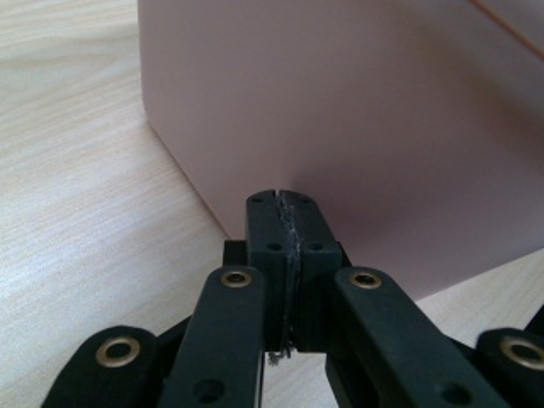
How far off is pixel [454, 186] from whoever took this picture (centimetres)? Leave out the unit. 6.9
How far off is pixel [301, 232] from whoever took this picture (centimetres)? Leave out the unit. 8.6
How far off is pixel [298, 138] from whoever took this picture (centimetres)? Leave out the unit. 9.0
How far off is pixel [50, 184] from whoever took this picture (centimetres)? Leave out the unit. 15.5
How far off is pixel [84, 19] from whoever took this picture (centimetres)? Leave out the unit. 21.2
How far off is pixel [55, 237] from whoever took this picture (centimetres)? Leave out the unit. 14.4
